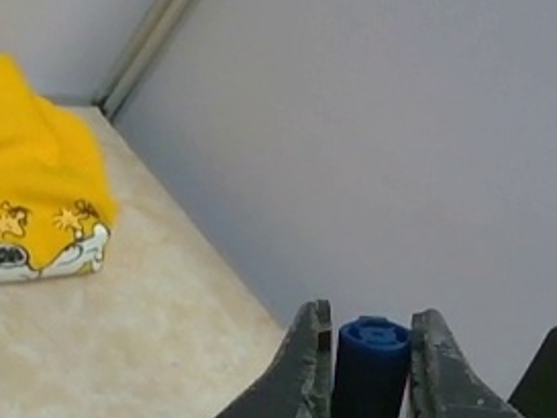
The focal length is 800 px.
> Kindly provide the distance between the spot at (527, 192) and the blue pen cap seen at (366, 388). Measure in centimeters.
Somewhere around 66.4cm.
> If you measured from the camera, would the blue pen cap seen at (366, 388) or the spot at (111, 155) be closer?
It looks like the blue pen cap seen at (366, 388) is nearer.
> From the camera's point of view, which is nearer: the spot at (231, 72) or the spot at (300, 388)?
It's the spot at (300, 388).
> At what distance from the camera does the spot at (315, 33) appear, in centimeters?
The spot at (315, 33) sits about 87.1cm away.
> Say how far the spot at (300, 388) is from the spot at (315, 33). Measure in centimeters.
My estimate is 79.8cm.
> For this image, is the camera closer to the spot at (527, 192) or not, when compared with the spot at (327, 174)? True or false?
true
